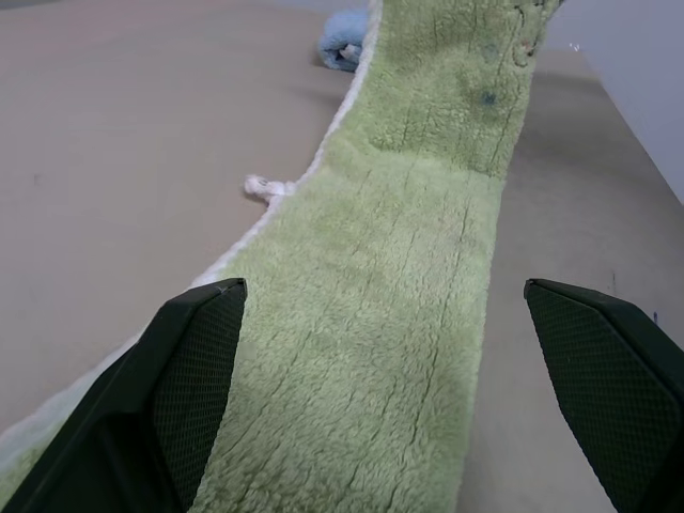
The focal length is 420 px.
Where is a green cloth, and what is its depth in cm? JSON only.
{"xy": [367, 271], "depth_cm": 17.9}
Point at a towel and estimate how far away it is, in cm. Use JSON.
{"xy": [340, 43], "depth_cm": 42.2}
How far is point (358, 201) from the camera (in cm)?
22.2
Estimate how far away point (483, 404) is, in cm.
14.5
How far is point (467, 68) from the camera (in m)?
0.25
